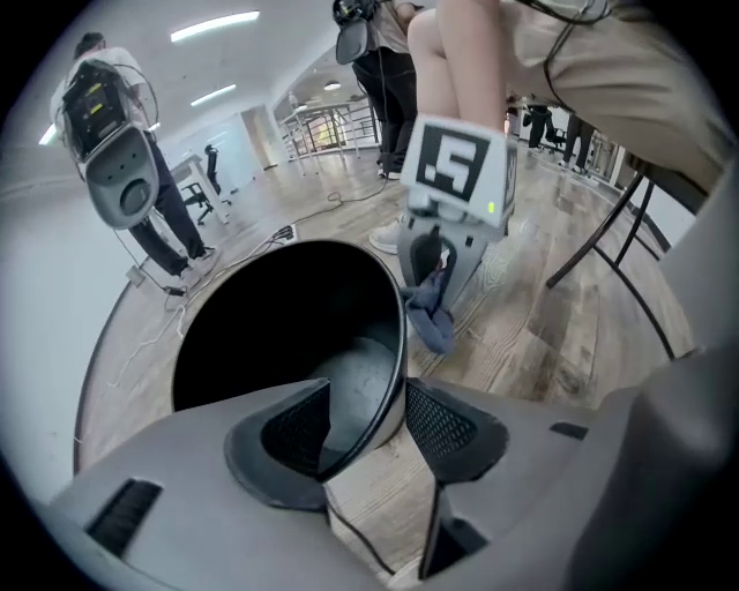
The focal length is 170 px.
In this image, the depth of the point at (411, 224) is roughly 18.9cm.
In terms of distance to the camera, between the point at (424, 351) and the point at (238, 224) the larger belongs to the point at (238, 224).
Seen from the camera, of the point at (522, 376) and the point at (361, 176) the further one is the point at (361, 176).
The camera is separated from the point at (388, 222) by 68.5cm.
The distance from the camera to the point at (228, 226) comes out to 130.7cm.
